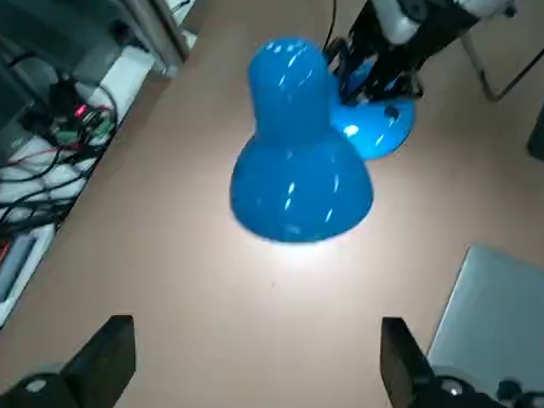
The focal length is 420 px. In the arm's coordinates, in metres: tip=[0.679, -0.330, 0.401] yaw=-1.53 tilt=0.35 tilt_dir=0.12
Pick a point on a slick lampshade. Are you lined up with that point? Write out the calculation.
Slick lampshade: pixel (300, 165)
Where the gripper would land: (290, 293)
Error right in the image ≈ 0.015 m
Error up in the image ≈ 0.093 m
Image right, in the arm's axes = (cos(yaw), sin(yaw)) = (cos(-1.53), sin(-1.53)) = (0.041, -0.999)
Image up, in the arm's axes = (-sin(yaw), cos(yaw)) = (0.999, 0.041)
Move = error right × image right + error up × image up = 0.015 × (0.041, -0.999) + 0.093 × (0.999, 0.041) = (0.094, -0.011) m
Target = tip + move = (0.679, -0.330) + (0.094, -0.011) = (0.773, -0.341) m
Distance to move = √(0.094² + (-0.011)²) = 0.095 m
Lined up (within 0.02 m)? 0.095 ≥ 0.02, so no
